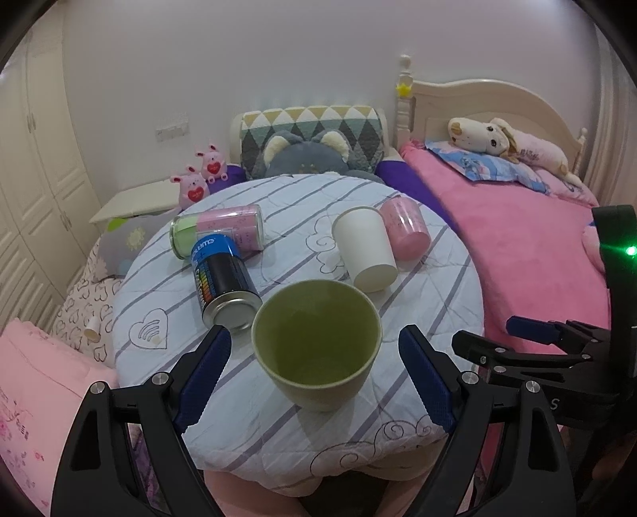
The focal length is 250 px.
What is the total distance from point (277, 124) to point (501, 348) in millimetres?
1134

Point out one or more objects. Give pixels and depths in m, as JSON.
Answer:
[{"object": "pink cup", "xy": [404, 229], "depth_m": 0.287}, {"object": "round striped table", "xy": [438, 286], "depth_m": 0.275}, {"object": "white paper cup", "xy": [364, 249], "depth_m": 0.258}, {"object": "blue-and-black can", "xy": [221, 284], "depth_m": 0.221}, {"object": "pink-and-green can", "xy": [232, 219], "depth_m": 0.309}, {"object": "green cup", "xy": [317, 344], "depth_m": 0.193}]

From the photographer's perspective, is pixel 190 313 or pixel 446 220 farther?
pixel 446 220

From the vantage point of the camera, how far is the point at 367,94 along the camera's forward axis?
991 mm

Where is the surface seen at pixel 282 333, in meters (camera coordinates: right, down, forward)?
(-0.022, 0.051, 0.170)

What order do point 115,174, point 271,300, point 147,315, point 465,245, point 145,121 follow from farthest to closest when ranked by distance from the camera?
point 115,174 > point 145,121 > point 465,245 > point 147,315 > point 271,300

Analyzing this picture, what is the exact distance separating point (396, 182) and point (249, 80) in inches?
34.45

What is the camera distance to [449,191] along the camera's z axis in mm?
769

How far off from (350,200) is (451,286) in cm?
24.2

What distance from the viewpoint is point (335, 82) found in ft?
3.13

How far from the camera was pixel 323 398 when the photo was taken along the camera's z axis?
0.423 feet

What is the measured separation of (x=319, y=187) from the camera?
0.49 m

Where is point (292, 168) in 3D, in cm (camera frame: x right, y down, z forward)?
(-8.1, -36.6, 91.6)

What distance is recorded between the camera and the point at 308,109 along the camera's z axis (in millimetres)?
1001

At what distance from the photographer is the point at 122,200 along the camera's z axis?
1204 millimetres

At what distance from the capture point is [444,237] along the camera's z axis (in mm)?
343

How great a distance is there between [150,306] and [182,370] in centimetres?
26.4

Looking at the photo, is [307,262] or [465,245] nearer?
[307,262]
